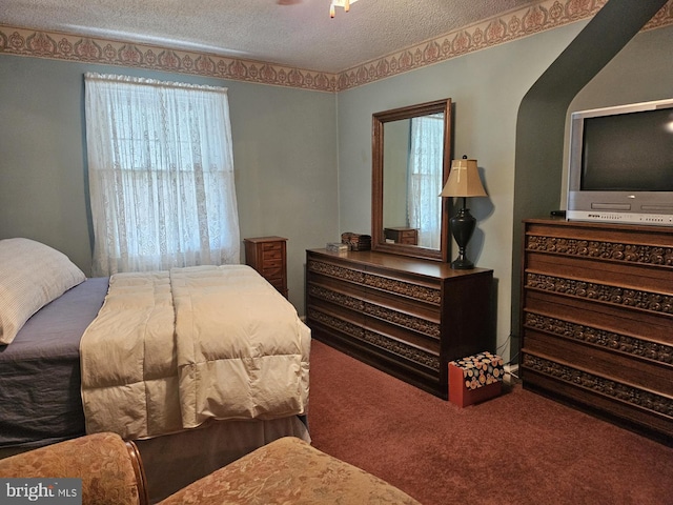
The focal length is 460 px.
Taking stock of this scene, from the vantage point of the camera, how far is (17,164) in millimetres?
3314

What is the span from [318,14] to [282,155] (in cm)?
160

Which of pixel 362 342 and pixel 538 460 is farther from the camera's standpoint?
pixel 362 342

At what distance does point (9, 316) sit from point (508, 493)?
7.47 feet

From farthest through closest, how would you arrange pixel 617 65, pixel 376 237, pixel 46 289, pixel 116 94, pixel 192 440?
pixel 376 237
pixel 116 94
pixel 617 65
pixel 46 289
pixel 192 440

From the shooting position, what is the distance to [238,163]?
414 centimetres

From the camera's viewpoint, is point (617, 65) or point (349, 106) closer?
point (617, 65)

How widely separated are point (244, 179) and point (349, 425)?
246 centimetres

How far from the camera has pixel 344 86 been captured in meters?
4.55

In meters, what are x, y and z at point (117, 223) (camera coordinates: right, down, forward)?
(-1.72, -0.23, 3.59)

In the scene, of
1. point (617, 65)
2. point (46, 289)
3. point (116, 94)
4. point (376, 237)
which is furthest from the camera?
point (376, 237)

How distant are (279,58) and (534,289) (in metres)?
2.86

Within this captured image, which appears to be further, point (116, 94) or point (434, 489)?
point (116, 94)

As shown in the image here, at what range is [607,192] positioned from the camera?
2.55m

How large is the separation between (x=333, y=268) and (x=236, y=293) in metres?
1.54

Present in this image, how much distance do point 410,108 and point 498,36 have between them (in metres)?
0.84

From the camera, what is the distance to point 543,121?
3.14 metres

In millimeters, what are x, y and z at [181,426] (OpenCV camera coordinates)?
(-673, 755, 1984)

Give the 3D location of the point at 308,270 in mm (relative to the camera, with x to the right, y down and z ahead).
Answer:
(-263, 173, 4312)

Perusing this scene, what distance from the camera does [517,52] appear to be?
300 cm

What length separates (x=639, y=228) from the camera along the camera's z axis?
7.68 feet

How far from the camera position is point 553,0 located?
276 cm

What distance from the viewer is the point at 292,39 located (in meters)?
3.49
